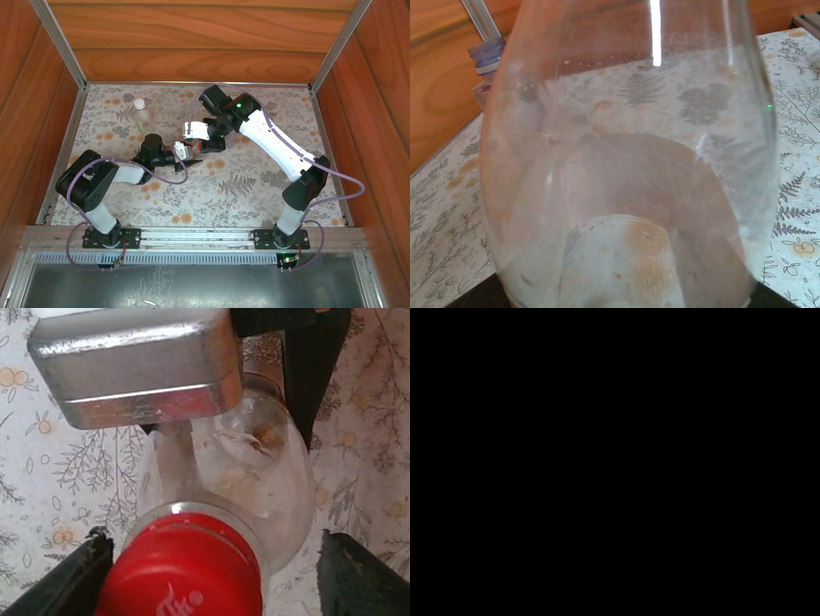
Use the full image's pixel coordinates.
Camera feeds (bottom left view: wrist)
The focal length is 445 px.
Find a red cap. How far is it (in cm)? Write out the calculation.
Location: (179, 596)
Opposite edges: (100, 591), (261, 591)
Apparent span = 261 - 100 = 161 px
Physical span: about 2.8 cm
Distance from the camera = focal length * physical span / apparent span = 445 * 2.8 / 161 = 7.7 cm
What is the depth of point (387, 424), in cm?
33.1
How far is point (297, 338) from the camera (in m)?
0.14
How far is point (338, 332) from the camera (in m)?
0.14
